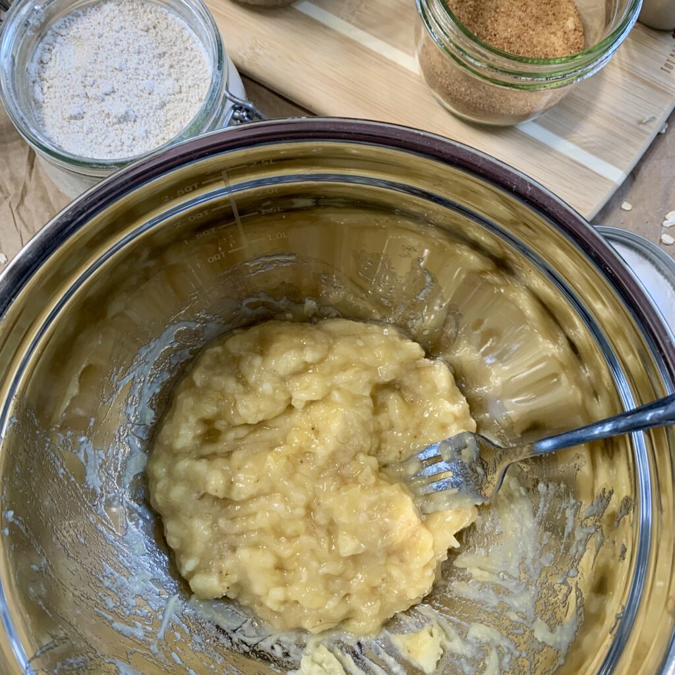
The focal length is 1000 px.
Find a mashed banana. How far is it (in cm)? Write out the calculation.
Position in the image: (306, 473)
Endpoints: (287, 627), (325, 322)
Span in pixels = √((325 − 287)² + (627 − 322)²) = 307 px
Actual span ≈ 11.6 cm
Depth = focal length × actual span ÷ span in pixels = 1000 × 11.6 ÷ 307 = 37.8 cm
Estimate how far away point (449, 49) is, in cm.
39.2
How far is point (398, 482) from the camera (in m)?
0.38
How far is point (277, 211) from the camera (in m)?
0.36
